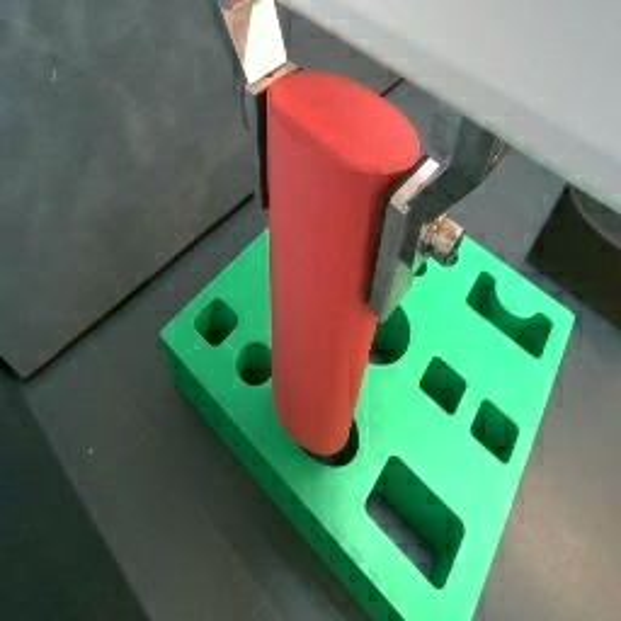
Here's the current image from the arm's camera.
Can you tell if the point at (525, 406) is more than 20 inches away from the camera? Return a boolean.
false
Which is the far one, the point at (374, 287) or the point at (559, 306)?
the point at (559, 306)
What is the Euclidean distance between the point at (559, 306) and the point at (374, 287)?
approx. 10.0 inches
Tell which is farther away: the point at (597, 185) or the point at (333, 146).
the point at (333, 146)
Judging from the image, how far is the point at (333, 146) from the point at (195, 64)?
approx. 12.2 inches
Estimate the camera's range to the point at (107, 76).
approx. 12.6 inches
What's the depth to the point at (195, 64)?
approx. 14.4 inches
